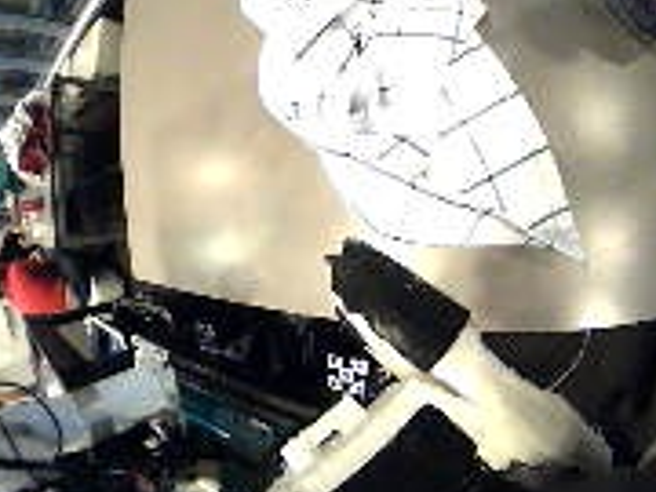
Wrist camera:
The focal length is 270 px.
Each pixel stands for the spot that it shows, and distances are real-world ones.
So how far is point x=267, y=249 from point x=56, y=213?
1261mm.
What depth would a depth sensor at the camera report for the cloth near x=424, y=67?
210mm.
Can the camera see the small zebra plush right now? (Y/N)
N.
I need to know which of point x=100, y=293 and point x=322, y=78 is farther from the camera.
Point x=100, y=293.
